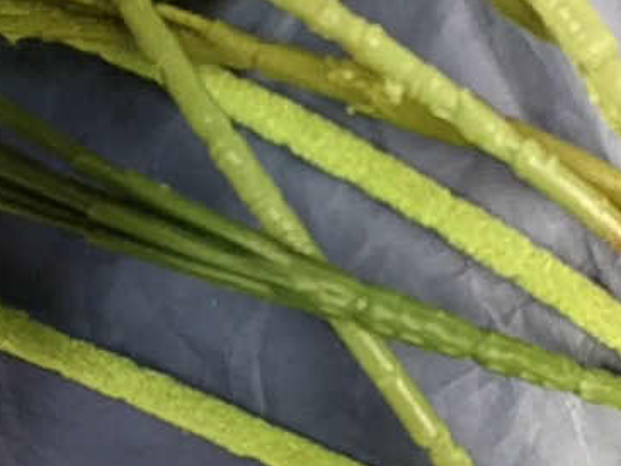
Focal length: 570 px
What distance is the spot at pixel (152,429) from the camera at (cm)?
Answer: 10.2
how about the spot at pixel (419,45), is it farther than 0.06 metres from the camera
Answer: Yes.
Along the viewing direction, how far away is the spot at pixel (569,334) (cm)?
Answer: 8.8
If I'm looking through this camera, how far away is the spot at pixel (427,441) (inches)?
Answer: 3.5
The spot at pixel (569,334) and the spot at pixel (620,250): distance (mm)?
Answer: 18
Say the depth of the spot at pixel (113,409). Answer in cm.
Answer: 10.4
